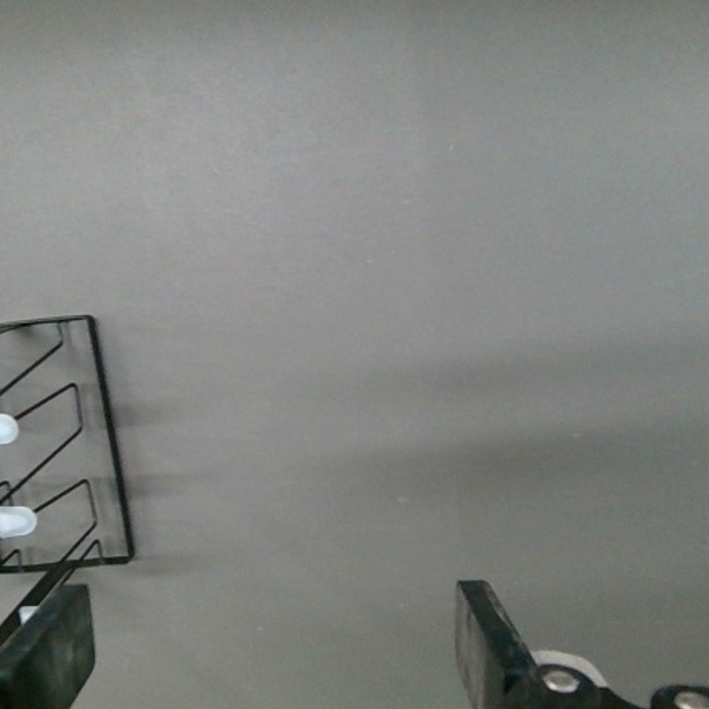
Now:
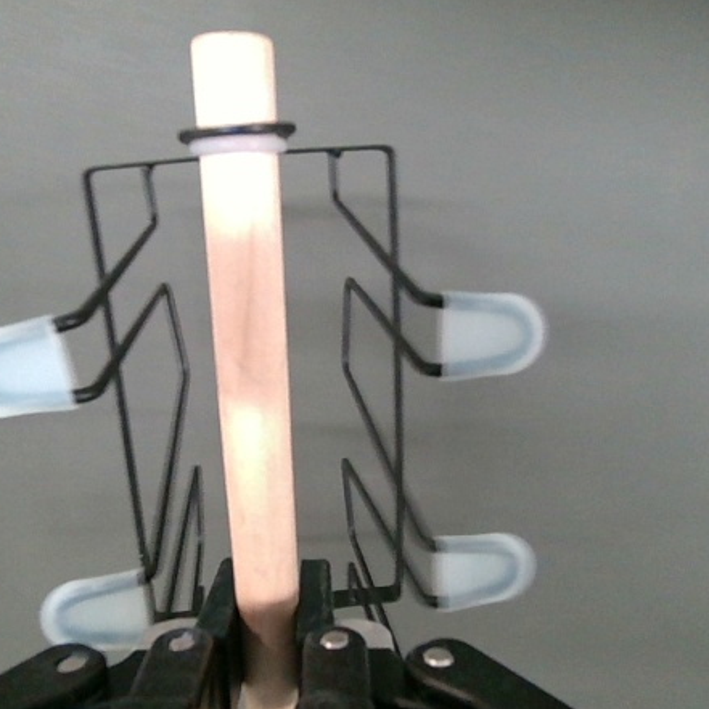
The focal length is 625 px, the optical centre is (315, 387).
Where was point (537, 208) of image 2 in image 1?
[682, 168]
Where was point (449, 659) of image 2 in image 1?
on the gripper
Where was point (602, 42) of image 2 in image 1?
out of view
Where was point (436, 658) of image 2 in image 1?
on the gripper
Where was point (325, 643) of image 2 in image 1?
on the gripper
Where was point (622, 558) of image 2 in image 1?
out of view
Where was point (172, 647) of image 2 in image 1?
on the gripper
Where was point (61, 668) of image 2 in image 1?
on the gripper
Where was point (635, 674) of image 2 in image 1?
out of view
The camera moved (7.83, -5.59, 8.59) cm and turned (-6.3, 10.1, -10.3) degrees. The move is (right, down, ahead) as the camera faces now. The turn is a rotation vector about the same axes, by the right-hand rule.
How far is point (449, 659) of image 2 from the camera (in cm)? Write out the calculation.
Same point in image 1: it moves with the camera, so can't triangulate
Estimated depth ≈ 10.9 cm
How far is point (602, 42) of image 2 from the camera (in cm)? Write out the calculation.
Same point in image 1: out of view, so can't triangulate
Estimated depth ≈ 37.6 cm
